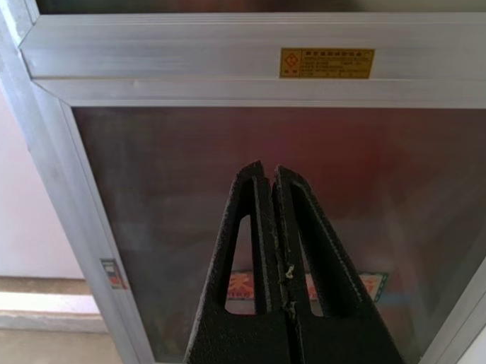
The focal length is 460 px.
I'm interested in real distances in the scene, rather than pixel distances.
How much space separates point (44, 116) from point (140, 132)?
0.108m

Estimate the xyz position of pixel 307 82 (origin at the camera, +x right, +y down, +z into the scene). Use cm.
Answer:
(6.3, -9.8, 45.4)

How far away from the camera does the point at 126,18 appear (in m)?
0.418

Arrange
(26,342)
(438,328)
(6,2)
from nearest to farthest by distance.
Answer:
1. (6,2)
2. (438,328)
3. (26,342)

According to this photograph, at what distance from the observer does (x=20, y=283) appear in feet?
3.828

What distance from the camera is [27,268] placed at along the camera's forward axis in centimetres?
114.5

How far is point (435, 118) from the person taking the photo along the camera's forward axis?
479 millimetres

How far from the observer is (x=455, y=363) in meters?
0.870

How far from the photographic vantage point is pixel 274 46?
0.430 m

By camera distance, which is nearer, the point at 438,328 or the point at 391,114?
the point at 391,114

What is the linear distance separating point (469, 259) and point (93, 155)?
1.724ft

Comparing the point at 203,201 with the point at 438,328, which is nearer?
the point at 203,201

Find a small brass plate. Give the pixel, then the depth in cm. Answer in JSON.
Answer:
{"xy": [327, 64], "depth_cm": 43.8}

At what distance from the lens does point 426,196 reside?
0.563 m

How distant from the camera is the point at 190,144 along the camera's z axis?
1.729 ft

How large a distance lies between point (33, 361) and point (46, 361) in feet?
0.123

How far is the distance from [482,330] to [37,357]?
1054mm

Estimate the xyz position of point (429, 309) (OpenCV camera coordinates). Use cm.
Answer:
(30.3, 20.8, 74.7)
